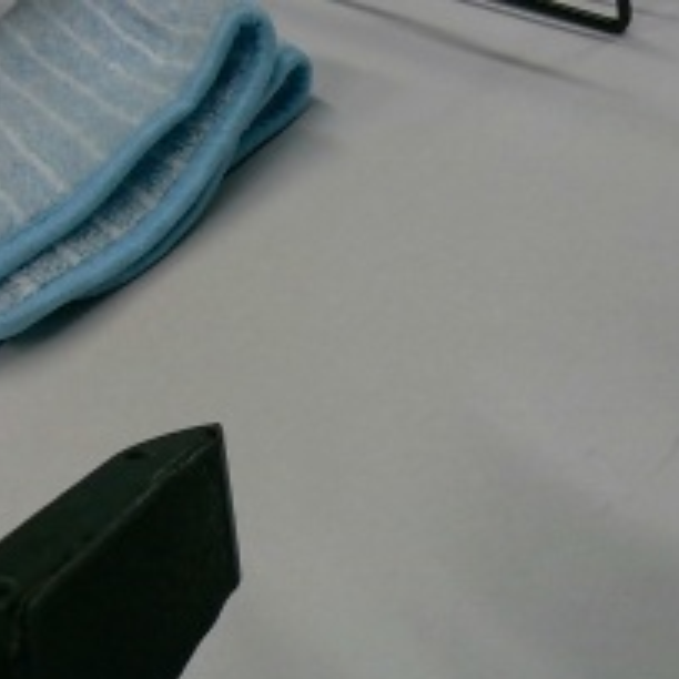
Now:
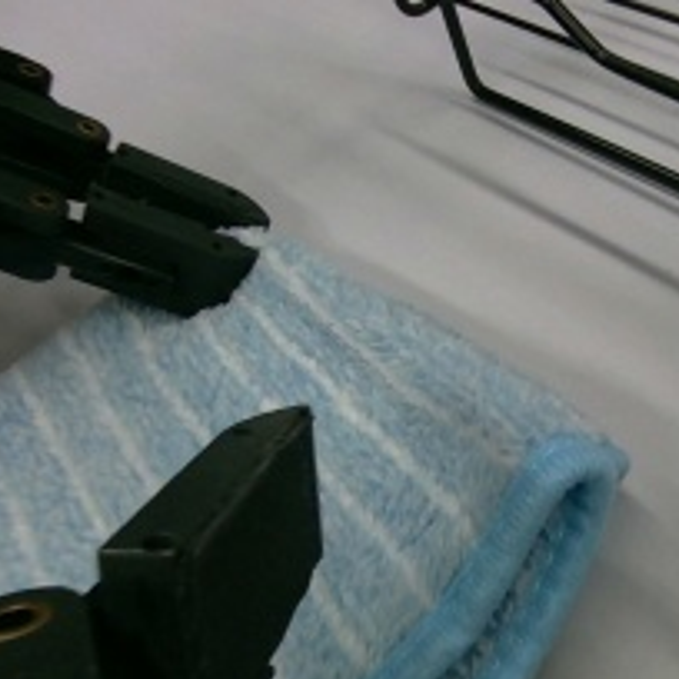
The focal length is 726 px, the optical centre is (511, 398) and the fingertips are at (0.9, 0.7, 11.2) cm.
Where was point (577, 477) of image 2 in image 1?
[244, 18]
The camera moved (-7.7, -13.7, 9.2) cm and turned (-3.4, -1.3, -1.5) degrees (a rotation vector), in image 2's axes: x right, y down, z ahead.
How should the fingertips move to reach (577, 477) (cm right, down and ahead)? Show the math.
In image 1: (244, 18)
Lens distortion: small
Corrected for the turn = (244, 18) rotated by (3.4, 1.3, 1.5) degrees = (265, -42)
Shift in y = -42 - 477 = -519 px
Pixels from centre = -42 - 398 = -440 px
Depth = (focal length * move down - pixels from centre * move ahead) / shift = (726 * (-13.7) - (-440) * 9.2) / (-519) = (-9946.2 - (-4048)) / (-519) = -5898.2 / (-519) = 11.4 cm
Right of the camera = (x - centre x) * depth / focal length = (577 - 511) * 11.4 / 726 = 1.0 cm
Down from the camera = (y - centre y) * depth / focal length = (477 - 398) * 11.4 / 726 = 1.2 cm
From the fingertips = (right, down, depth) - fingertips = (1.0, 1.2, 11.4) - (0.9, 0.7, 11.2) = (0.1, 0.5, 0.2) cm
Would closing now pinch that exact spot? yes
